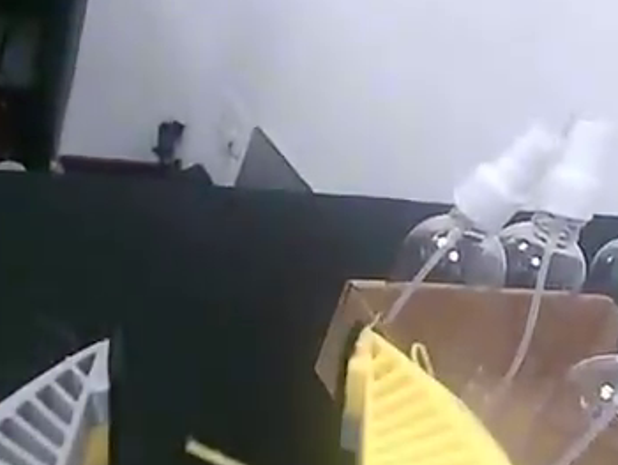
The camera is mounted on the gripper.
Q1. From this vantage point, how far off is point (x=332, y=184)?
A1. 145.9 centimetres

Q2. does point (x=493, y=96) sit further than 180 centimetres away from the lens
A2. no

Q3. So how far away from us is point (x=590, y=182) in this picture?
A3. 34.1 centimetres

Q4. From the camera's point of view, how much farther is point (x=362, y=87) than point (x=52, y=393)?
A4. 128.7 centimetres

